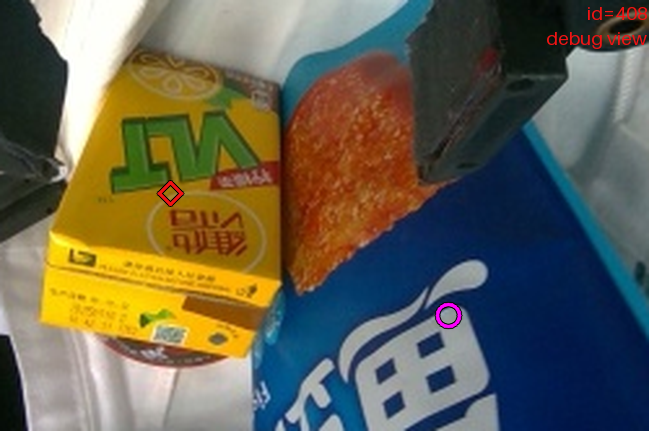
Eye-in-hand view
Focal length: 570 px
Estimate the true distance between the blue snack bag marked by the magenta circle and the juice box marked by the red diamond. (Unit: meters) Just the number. 0.088
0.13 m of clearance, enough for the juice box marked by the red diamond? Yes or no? Yes.
